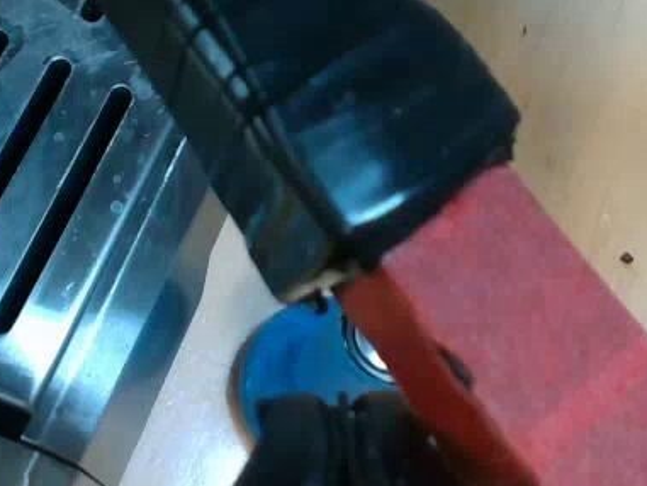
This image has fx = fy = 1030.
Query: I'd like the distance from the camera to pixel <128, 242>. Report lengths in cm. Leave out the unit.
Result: 23.8
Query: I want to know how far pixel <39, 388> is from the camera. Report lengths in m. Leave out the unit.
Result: 0.221
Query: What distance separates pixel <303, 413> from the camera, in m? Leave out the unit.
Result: 0.104
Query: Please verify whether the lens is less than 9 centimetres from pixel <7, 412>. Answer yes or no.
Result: No
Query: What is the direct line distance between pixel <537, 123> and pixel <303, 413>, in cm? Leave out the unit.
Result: 25.7
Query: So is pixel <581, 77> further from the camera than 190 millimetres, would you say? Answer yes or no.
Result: Yes
